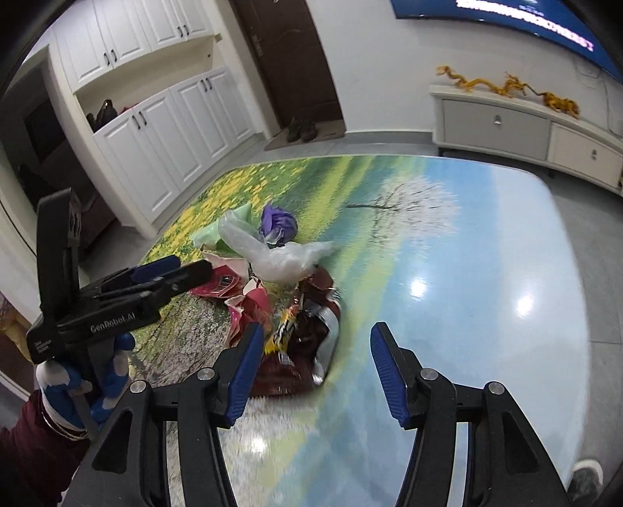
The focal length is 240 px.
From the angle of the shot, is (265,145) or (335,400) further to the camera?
(265,145)

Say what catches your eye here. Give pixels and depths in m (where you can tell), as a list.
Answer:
- brown snack bag [304, 351]: 0.142 m
- clear bag [280, 257]

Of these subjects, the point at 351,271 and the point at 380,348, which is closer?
the point at 380,348

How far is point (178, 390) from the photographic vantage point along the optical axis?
0.062 meters

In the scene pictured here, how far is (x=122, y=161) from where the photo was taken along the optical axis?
43.46 inches

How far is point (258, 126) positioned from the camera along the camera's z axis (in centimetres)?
209.8

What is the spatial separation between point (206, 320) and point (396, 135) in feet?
4.987

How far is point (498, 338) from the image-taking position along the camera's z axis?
123mm

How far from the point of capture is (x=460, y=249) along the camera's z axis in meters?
0.178

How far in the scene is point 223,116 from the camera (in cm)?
176.6

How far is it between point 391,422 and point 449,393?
73 millimetres

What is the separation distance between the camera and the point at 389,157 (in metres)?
0.306

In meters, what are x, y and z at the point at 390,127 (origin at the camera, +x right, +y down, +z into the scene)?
(0.465, -0.868, 1.280)

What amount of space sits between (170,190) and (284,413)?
1897 millimetres

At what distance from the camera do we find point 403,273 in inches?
7.14

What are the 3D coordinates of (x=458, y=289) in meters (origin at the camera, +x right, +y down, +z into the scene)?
(0.106, 0.018, 0.157)

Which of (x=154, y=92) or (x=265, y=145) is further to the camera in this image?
(x=265, y=145)

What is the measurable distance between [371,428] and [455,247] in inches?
6.14
